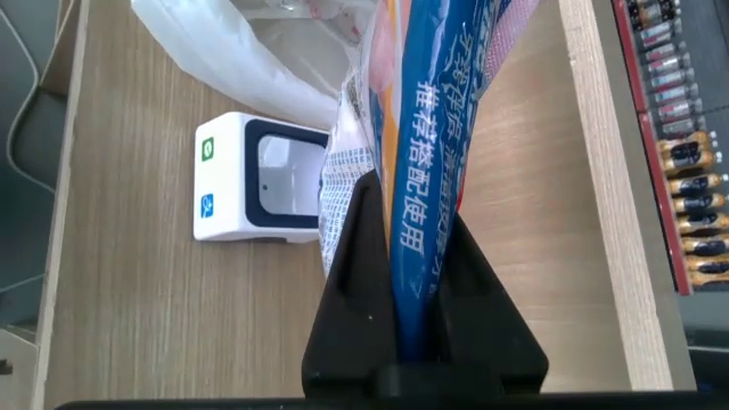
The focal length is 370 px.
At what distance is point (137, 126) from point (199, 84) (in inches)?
2.82

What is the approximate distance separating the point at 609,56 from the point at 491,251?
22.3 cm

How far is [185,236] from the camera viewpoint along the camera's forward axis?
29.6 cm

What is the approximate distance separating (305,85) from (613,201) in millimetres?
284

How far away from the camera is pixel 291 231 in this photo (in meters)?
0.31

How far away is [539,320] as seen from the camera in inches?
14.45

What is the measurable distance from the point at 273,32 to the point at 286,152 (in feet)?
0.58

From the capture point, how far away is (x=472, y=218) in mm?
436

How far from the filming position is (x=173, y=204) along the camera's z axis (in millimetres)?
299

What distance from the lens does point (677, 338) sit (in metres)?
0.27

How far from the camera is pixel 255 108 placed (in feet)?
1.14

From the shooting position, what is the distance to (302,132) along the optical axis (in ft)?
1.10

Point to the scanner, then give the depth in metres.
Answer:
[261,180], 0.303 metres

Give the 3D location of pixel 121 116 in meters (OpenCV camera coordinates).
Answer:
(-0.185, -0.067, 0.284)

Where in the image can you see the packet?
(427, 136)

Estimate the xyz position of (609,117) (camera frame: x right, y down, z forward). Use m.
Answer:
(0.217, -0.071, 0.305)
